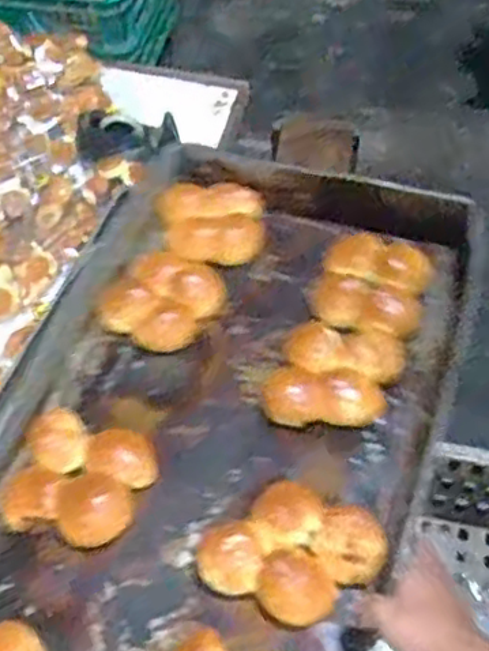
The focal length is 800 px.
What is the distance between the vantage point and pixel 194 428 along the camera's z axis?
760 mm

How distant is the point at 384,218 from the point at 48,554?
1.597 feet

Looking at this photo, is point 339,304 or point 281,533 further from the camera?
point 339,304

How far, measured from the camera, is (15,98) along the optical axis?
165.8 cm

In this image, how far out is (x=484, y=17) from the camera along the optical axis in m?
2.09

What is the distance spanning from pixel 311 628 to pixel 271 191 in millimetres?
498

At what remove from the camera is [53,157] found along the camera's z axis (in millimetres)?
1615

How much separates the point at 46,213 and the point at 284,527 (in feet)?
3.29

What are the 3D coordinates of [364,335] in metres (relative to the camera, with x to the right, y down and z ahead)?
(0.116, 0.010, 0.780)

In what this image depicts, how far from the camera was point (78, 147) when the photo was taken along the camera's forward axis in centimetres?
163.3

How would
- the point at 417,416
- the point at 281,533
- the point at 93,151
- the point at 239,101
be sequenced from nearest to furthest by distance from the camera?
the point at 281,533 < the point at 417,416 < the point at 93,151 < the point at 239,101

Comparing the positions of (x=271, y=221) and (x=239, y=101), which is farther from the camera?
(x=239, y=101)

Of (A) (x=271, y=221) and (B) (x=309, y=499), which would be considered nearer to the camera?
(B) (x=309, y=499)

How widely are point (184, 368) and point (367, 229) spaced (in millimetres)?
258

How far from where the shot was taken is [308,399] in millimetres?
750

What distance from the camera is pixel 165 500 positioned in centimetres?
71.6

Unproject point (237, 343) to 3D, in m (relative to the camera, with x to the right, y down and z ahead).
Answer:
(-0.007, 0.019, 0.827)

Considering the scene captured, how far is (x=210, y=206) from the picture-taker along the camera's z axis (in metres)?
0.91

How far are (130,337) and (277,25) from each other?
1.71m

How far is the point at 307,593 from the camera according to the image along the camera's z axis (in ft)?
2.09

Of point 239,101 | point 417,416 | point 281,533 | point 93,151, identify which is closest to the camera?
point 281,533

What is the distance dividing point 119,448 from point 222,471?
9.7 centimetres

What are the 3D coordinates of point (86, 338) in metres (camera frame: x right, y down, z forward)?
(-0.164, 0.014, 0.826)
